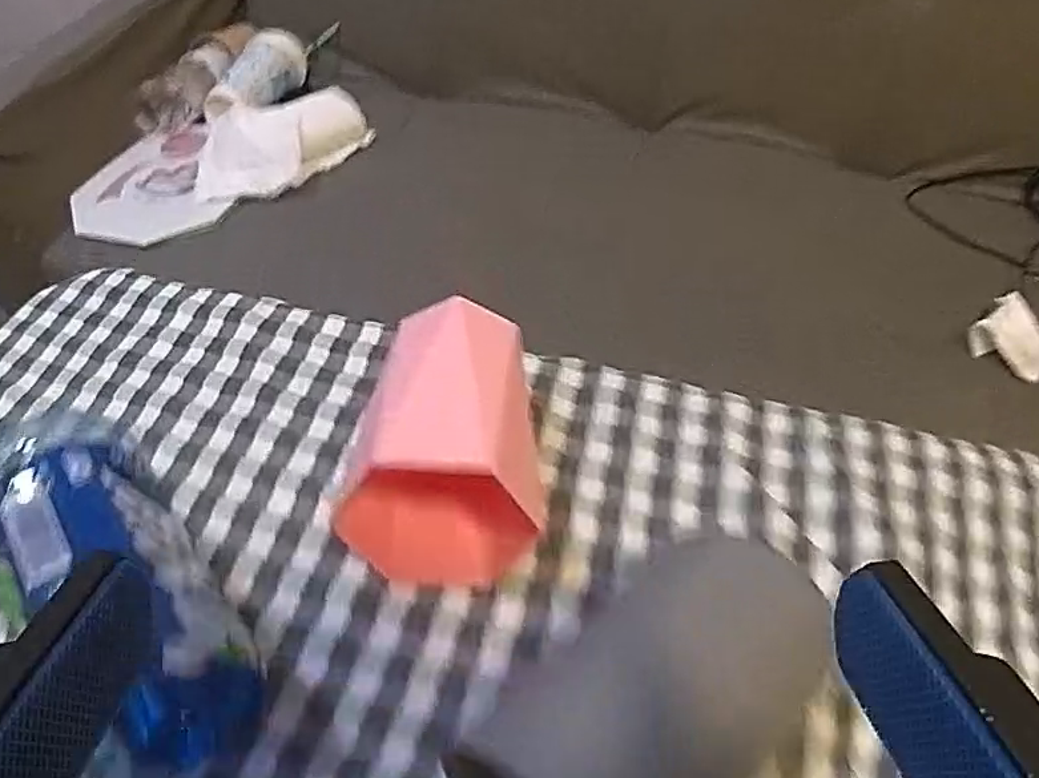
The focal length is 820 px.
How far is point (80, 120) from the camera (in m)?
0.848
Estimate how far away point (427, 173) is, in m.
0.889
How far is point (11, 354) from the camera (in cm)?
35.6
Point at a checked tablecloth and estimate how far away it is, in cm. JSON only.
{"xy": [966, 495], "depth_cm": 30.3}
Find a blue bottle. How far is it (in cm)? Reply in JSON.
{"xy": [92, 512], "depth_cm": 21.4}
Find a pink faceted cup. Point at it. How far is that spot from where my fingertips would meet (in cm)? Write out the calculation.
Where the fingertips would meet: pixel (506, 551), depth ≈ 12.9 cm
Pink faceted cup: pixel (450, 458), depth ≈ 24.4 cm
Forward = object depth - fingertip depth = 24.4 - 12.9 = 11.5 cm
Right of the fingertips ≈ -1.6 cm
Down from the fingertips ≈ 0.3 cm
Total distance = √(forward² + right² + down²) = √(11.5² + (-1.6)² + 0.3²) = 11.6 cm
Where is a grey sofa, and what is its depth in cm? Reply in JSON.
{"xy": [633, 96], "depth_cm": 99.5}
